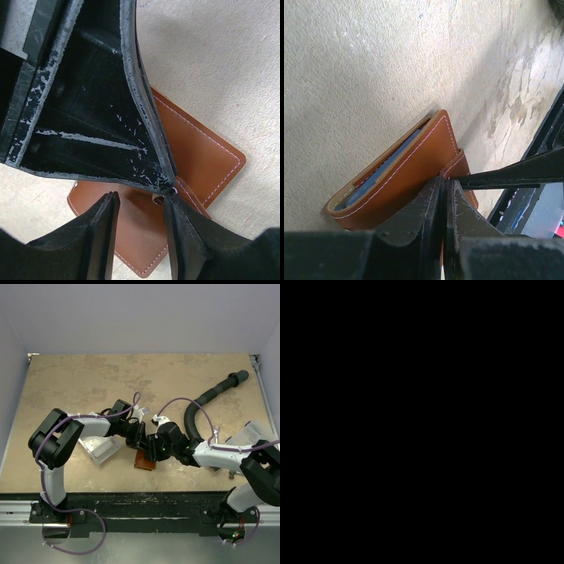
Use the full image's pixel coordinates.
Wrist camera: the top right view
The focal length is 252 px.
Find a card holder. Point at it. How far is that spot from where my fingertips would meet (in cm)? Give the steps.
Where the fingertips would meet: pixel (444, 183), depth: about 14.8 cm
Card holder: pixel (405, 166), depth: about 12.5 cm
Forward = object depth - fingertip depth = 12.5 - 14.8 = -2.3 cm
Right of the fingertips: about -1.9 cm
Down from the fingertips: about -1.2 cm
Straight-line distance = sqrt(forward^2 + right^2 + down^2) = sqrt((-2.3)^2 + (-1.9)^2 + (-1.2)^2) = 3.2 cm
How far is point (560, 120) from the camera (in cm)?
37.6
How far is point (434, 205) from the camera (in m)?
0.101
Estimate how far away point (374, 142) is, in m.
0.122
